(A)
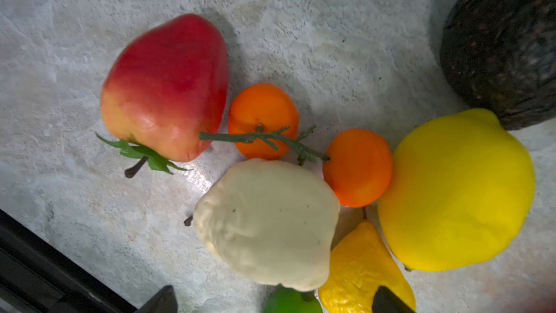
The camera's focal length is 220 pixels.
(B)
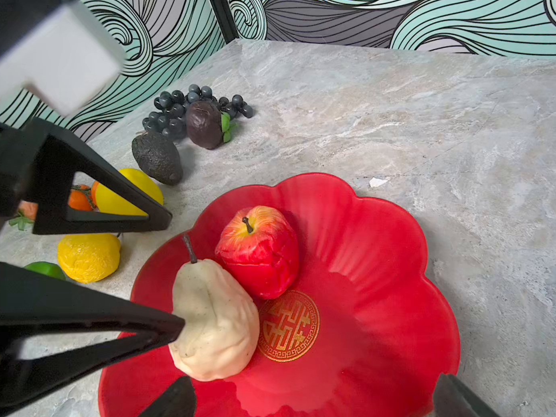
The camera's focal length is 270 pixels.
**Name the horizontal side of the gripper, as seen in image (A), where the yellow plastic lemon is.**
right

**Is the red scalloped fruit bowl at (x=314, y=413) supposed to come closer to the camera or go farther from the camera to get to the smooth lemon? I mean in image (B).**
farther

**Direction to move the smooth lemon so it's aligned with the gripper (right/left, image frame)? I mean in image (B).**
right

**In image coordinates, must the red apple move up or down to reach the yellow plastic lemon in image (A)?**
down

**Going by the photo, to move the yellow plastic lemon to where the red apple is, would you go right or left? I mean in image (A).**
left

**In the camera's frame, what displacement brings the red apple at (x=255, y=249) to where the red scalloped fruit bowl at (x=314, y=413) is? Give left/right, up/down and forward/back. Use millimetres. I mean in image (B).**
right: 45 millimeters; down: 110 millimeters; back: 13 millimeters

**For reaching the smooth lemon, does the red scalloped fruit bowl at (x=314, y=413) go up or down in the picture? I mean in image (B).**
up

